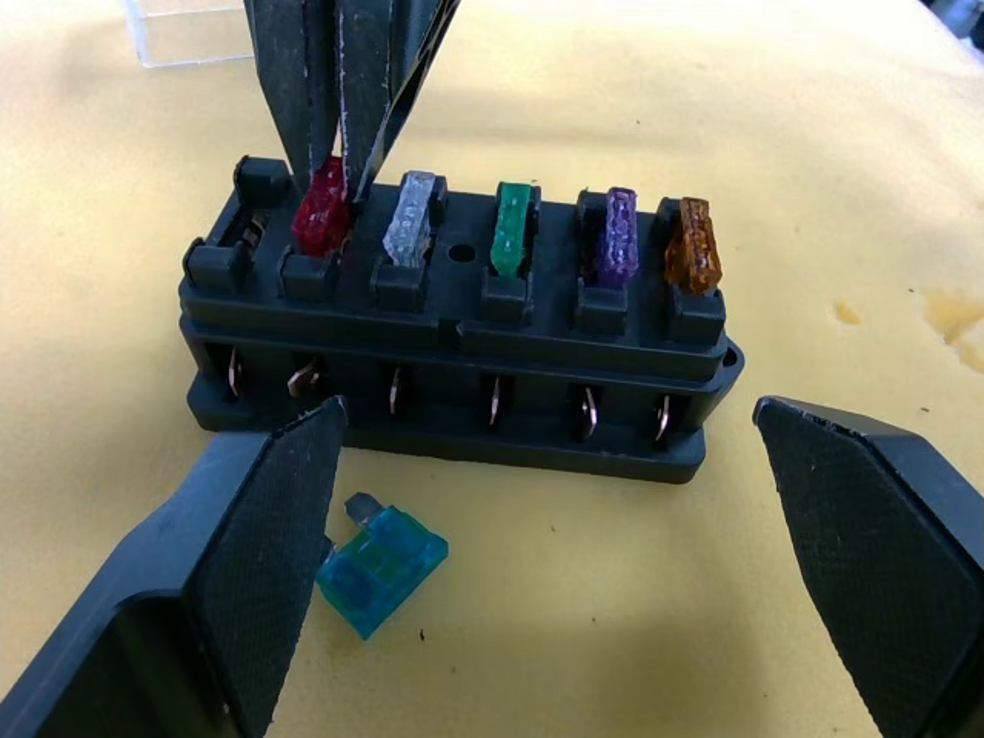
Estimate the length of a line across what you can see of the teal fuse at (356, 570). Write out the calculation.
True size: about 1.9 cm
Edge pixels: (328, 600), (409, 516)
Size in pixels = sqrt((409 - 328)^2 + (600 - 516)^2) = 117 px
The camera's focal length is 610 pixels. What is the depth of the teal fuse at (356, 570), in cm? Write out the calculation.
Distance = focal length * true size / size in pixels = 610 * 1.9 / 117 = 9.9 cm
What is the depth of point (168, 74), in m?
0.192
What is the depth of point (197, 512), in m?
0.062
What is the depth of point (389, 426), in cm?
11.3
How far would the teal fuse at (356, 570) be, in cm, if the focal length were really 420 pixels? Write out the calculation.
Distance = focal length * true size / size in pixels = 420 * 1.9 / 117 = 6.8 cm
